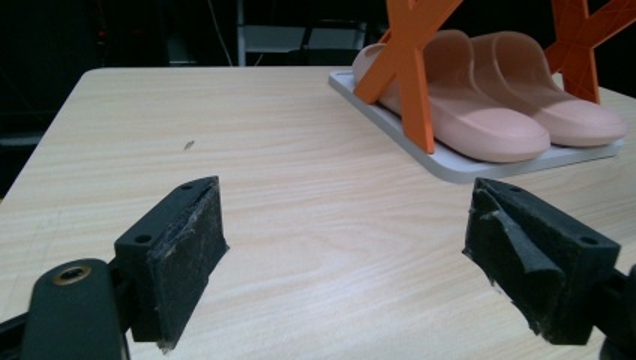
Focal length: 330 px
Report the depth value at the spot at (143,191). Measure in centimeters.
21.9 centimeters.

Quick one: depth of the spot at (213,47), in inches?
That's 80.0 inches.

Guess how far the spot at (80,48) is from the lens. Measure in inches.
Depth: 49.0 inches.

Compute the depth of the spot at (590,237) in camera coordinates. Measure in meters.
It's 0.066 meters away.

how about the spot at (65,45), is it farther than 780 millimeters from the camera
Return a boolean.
True

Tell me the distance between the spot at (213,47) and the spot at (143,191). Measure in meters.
2.064 meters

